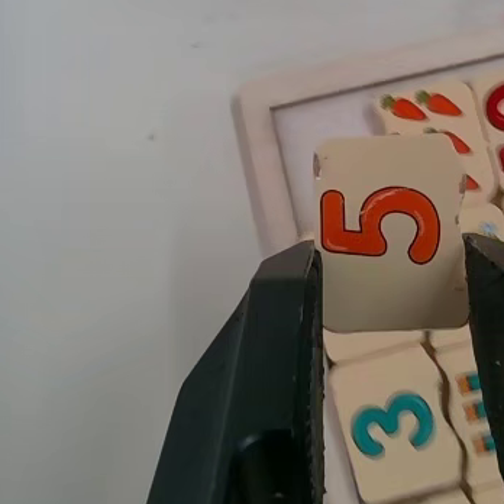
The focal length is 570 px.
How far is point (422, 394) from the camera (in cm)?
14.8
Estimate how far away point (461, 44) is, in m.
0.168
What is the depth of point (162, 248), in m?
0.162
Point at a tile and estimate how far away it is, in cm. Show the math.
Position in the image: (404, 454)
Endpoints: (378, 356), (415, 494)
Size in pixels = √((415 − 378)² + (494 − 356)²) = 143 px
Actual size ≈ 3.6 cm
Depth = focal length × actual size / size in pixels = 570 × 3.6 / 143 = 14.3 cm
